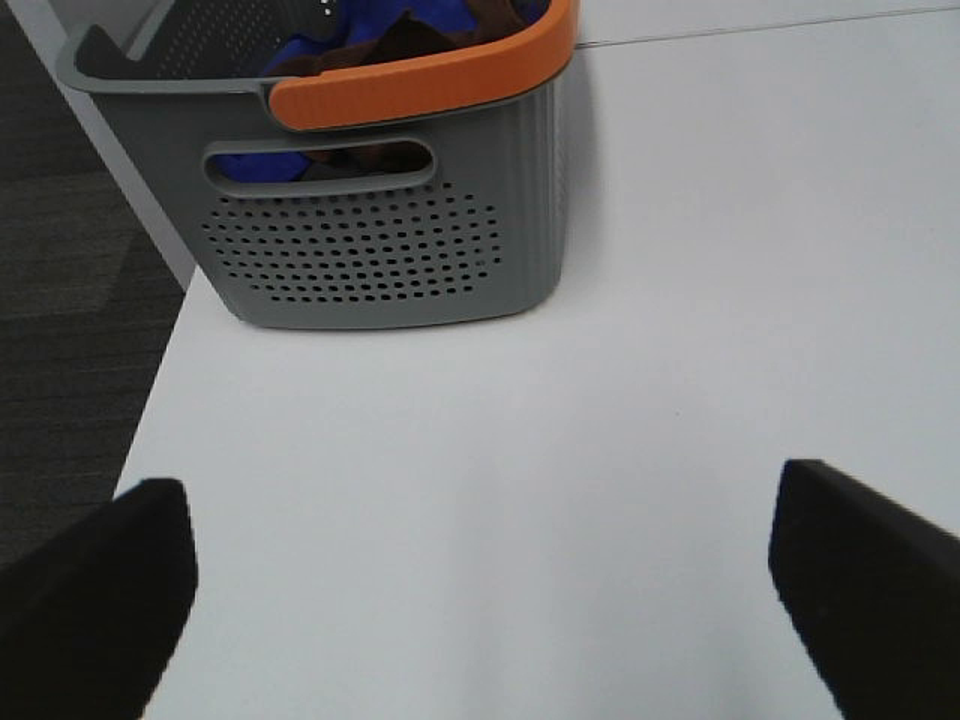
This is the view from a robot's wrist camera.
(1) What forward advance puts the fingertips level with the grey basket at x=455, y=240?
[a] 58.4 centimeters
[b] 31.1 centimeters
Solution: b
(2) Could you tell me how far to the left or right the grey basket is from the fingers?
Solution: left by 0.8 centimeters
